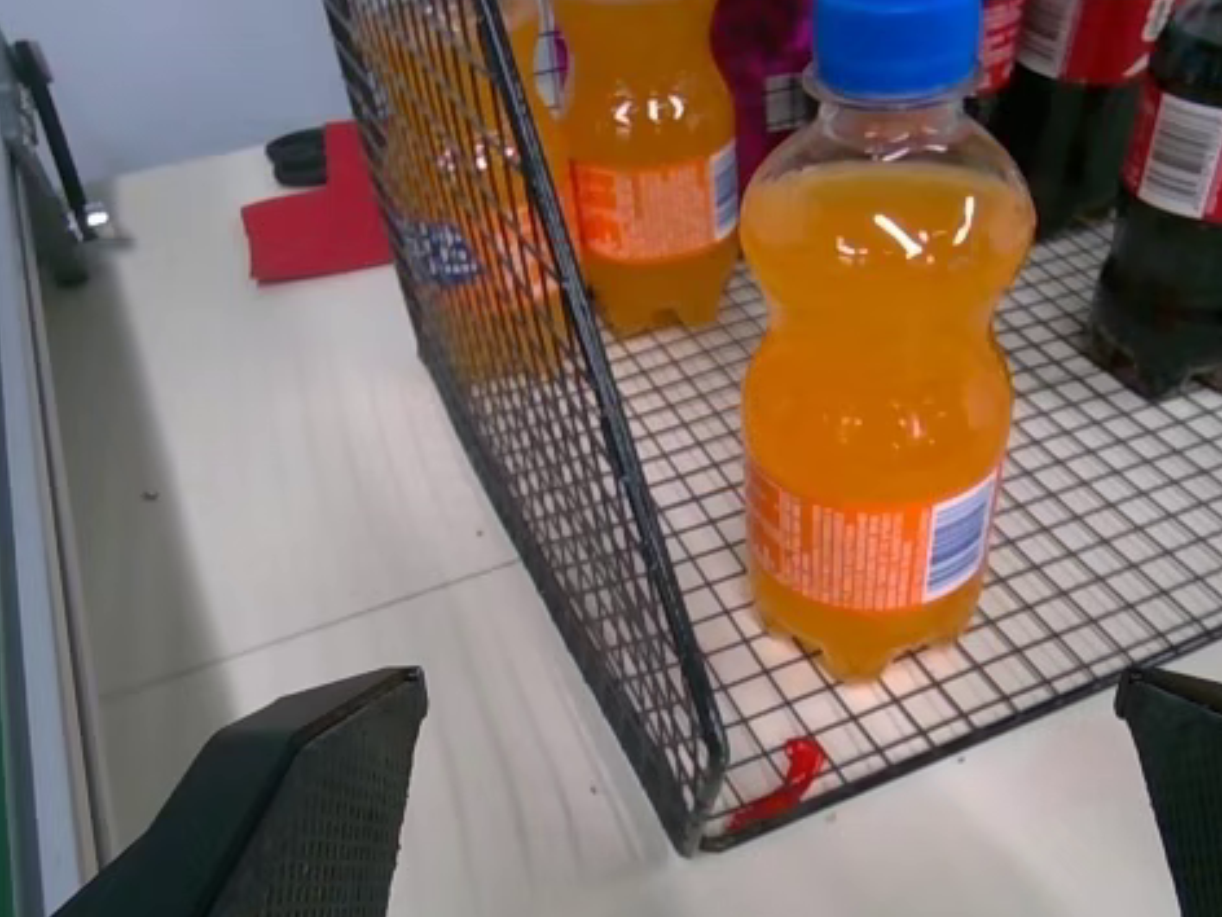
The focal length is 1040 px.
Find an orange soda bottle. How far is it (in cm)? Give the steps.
Position in the image: (645, 117)
Endpoints: (573, 163), (733, 150)
Size in the image = sqrt((733 - 573)^2 + (163 - 150)^2) = 161 px
Actual size ≈ 5.6 cm
Distance = focal length * actual size / size in the image = 1040 * 5.6 / 161 = 36.2 cm
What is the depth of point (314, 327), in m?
0.429
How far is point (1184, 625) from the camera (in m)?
0.281
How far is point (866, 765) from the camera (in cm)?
25.6
